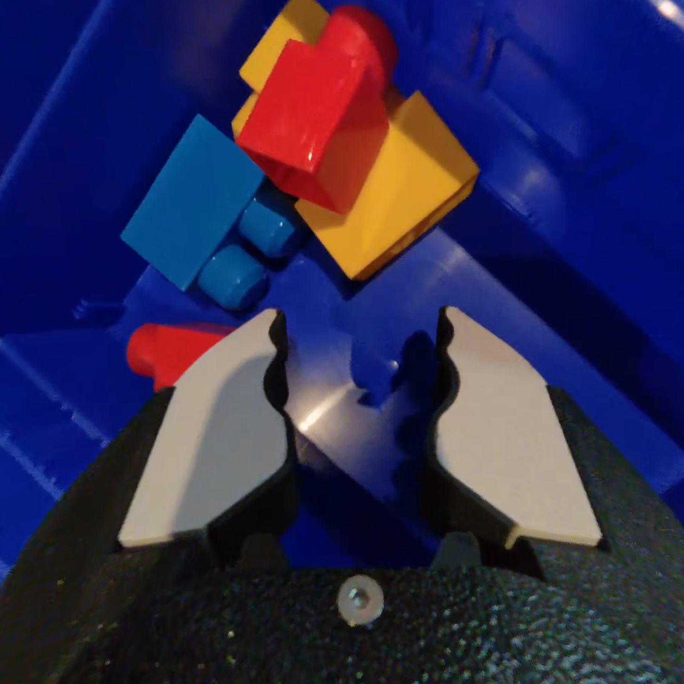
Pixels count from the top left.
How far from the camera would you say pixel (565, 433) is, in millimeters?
78mm

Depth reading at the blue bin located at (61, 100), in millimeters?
124mm

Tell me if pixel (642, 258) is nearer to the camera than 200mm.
Yes

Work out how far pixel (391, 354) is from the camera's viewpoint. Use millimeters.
186mm

